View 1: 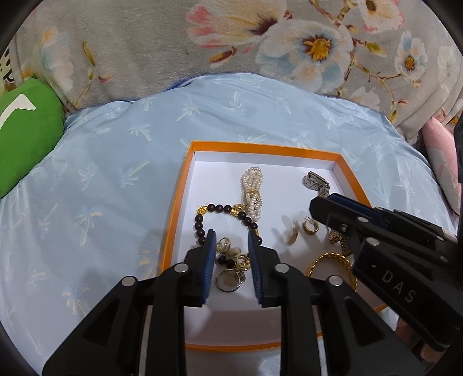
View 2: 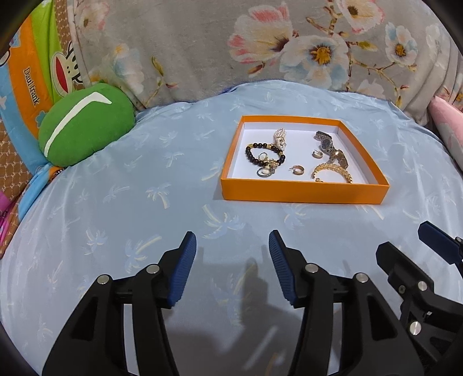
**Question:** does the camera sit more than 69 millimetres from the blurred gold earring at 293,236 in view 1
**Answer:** yep

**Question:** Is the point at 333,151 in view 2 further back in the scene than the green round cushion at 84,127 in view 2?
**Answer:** nope

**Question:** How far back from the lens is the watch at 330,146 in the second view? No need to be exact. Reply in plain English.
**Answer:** 255 millimetres.

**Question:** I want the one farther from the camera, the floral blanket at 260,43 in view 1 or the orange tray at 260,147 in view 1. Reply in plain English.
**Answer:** The floral blanket.

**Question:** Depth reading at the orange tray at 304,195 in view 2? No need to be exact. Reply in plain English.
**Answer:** Somewhere near 181 millimetres.

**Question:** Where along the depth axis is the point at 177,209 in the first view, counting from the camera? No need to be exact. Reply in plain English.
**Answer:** The depth is 148 millimetres.

